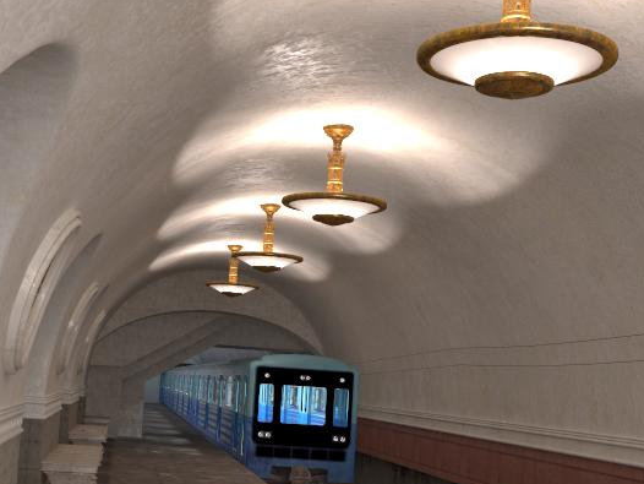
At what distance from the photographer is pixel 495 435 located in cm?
1393

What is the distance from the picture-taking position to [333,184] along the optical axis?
10438 mm

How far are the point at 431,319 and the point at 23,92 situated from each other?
11.5 meters

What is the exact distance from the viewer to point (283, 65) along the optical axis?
805 centimetres

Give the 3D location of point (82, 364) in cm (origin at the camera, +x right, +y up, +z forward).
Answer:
(-420, -215, 1871)

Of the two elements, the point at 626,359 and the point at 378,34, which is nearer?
the point at 378,34

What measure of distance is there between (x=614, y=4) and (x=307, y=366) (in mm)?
14940

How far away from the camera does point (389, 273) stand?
53.8 feet

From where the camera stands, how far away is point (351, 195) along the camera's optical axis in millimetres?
10004

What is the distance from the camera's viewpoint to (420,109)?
9.64 m

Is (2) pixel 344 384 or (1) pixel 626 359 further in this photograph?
(2) pixel 344 384

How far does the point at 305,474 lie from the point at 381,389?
2389 millimetres

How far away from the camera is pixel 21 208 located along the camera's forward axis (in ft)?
18.3

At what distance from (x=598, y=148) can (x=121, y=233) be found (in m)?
5.41

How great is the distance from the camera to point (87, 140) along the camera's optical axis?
20.3 feet

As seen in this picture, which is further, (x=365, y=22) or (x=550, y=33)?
(x=365, y=22)

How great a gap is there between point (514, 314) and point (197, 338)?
46.9 ft

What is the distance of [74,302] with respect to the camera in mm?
12015

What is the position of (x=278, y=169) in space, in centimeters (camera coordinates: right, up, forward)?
(-51, 84, 1267)

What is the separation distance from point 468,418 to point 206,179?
5.34 m

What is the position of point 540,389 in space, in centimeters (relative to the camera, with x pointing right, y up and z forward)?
(246, -167, 1251)

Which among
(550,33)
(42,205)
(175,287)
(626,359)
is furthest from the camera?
(175,287)

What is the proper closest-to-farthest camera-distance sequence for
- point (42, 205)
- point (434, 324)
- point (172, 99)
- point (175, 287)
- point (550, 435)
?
point (42, 205) → point (172, 99) → point (550, 435) → point (434, 324) → point (175, 287)
